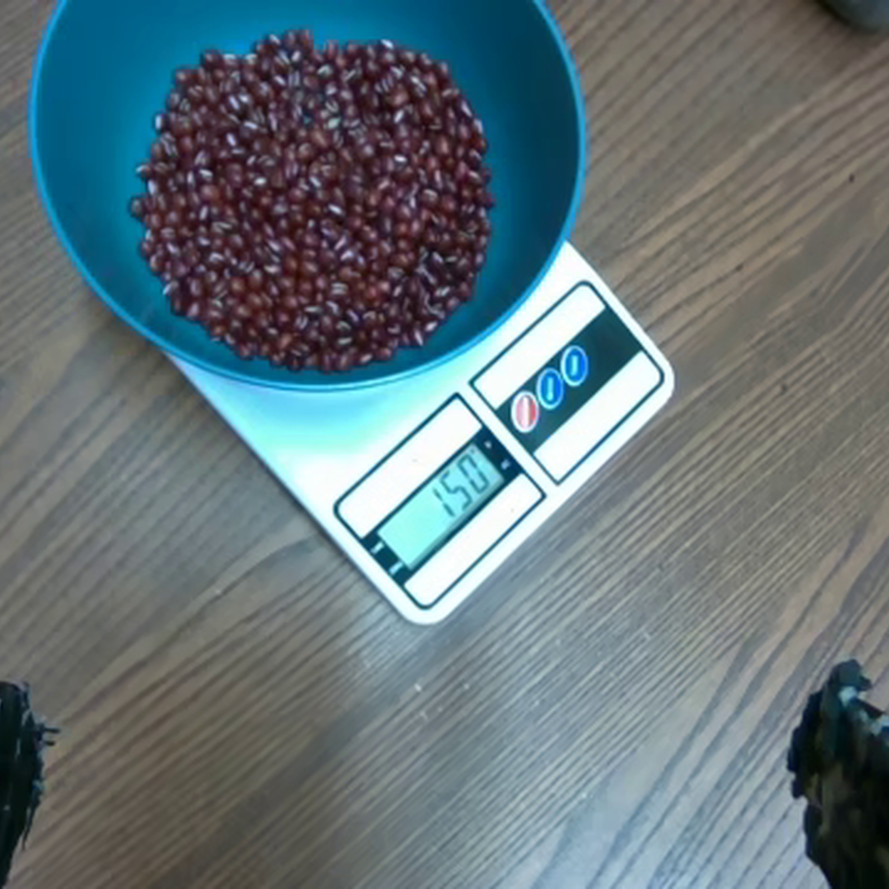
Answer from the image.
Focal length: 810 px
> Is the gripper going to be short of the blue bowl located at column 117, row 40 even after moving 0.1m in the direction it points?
yes
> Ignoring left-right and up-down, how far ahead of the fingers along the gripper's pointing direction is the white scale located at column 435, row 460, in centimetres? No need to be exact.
approx. 21cm
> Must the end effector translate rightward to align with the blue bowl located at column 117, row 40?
no
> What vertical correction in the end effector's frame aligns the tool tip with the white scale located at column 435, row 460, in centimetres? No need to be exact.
down by 7cm
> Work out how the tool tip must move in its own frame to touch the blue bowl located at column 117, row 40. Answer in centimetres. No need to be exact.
left by 10cm, up by 8cm and forward by 22cm
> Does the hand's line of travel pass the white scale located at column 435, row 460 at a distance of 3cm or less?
no
